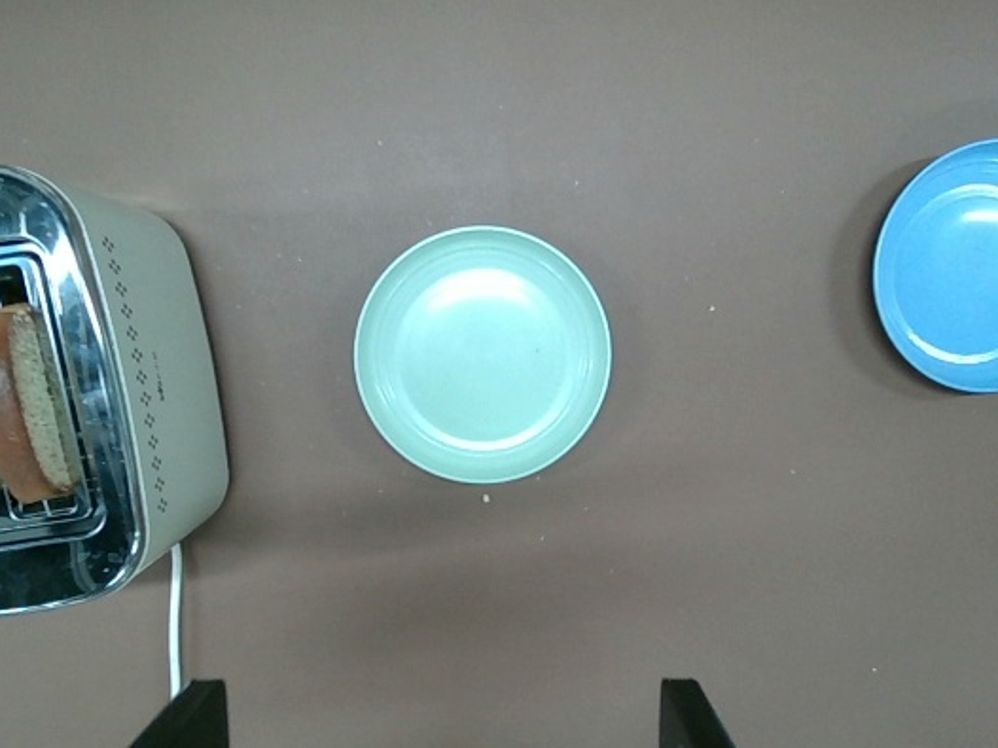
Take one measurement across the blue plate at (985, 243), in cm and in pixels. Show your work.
Physical size ~ 19.5 cm
Opposite edges: (983, 142), (983, 391)
Size in pixels = 391 - 142 = 249 px
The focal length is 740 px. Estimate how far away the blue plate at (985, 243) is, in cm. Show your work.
Distance from the camera = focal length * physical size / size in pixels = 740 * 19.5 / 249 = 58.0 cm
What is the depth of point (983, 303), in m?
0.593
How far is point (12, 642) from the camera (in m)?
0.606
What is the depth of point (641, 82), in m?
0.569
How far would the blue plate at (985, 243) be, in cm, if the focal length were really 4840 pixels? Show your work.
Distance from the camera = focal length * physical size / size in pixels = 4840 * 19.5 / 249 = 379.0 cm
